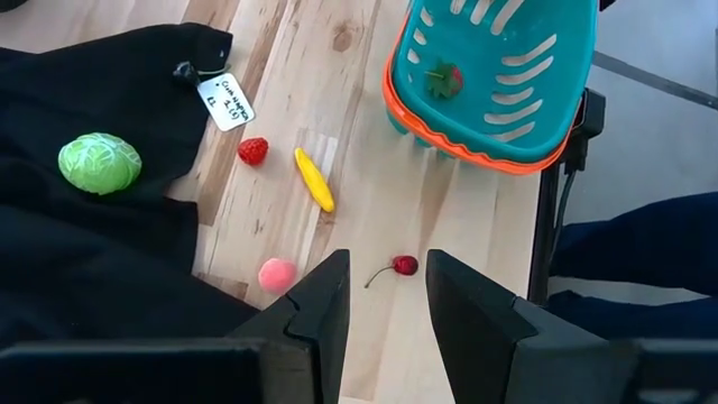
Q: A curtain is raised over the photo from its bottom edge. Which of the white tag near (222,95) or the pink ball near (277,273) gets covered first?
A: the pink ball
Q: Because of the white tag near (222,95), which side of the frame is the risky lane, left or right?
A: left
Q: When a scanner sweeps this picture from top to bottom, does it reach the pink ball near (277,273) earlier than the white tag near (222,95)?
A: no
